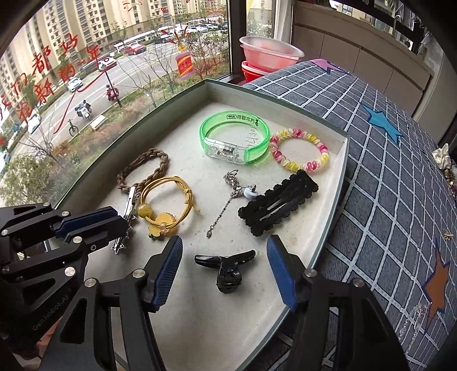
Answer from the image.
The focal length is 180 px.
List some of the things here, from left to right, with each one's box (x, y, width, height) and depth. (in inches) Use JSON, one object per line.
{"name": "white shallow box", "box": [59, 80, 290, 291], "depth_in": 4.0}
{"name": "brown braided bracelet", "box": [117, 148, 52, 45], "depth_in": 6.5}
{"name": "black claw hair clip", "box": [195, 250, 61, 43], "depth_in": 4.2}
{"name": "green plastic wristband", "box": [199, 111, 71, 53], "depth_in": 6.4}
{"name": "black hair clip", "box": [238, 170, 80, 67], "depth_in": 5.4}
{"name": "pink plastic basin", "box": [240, 36, 64, 36], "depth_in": 27.0}
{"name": "colorful beaded bracelet", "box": [269, 128, 60, 44], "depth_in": 7.3}

